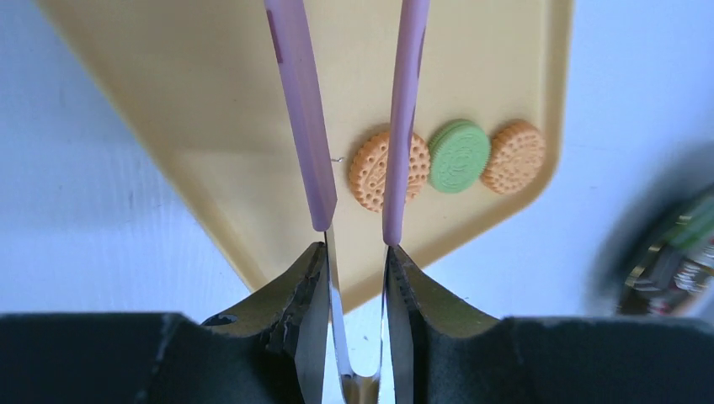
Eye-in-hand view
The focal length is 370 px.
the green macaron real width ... 4 cm
